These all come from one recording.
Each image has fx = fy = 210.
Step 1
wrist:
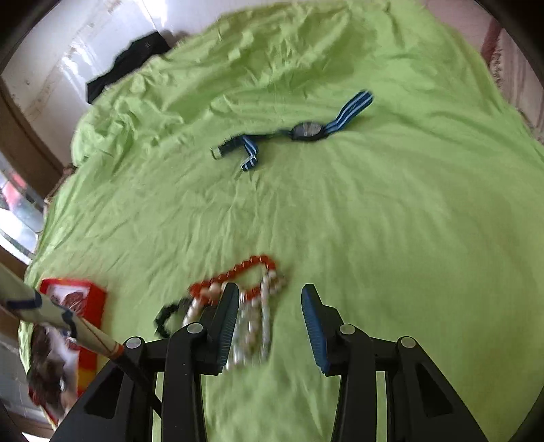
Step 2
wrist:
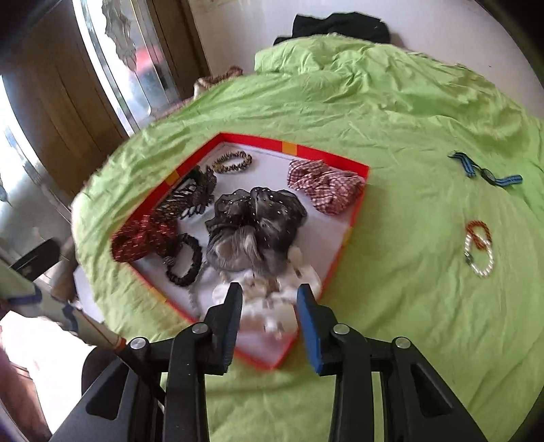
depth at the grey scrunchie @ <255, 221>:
175 mm
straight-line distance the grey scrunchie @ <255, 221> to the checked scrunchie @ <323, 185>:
102 mm
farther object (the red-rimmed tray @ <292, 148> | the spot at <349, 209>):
the red-rimmed tray @ <292, 148>
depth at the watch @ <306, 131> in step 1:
243 mm
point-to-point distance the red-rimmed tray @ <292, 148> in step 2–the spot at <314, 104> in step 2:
231 mm
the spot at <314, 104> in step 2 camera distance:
424 mm
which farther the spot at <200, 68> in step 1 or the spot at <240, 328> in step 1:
the spot at <200, 68> in step 1
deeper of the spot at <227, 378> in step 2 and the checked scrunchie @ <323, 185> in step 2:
the checked scrunchie @ <323, 185> in step 2
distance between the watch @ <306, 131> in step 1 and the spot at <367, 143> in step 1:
79 mm
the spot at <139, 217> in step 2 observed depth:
267 mm
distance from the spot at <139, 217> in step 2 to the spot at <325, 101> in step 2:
479 mm
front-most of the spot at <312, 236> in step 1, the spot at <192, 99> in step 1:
the spot at <312, 236> in step 1
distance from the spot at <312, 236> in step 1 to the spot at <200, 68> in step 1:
348 mm
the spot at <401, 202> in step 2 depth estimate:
237 mm
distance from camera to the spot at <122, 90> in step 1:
332 mm
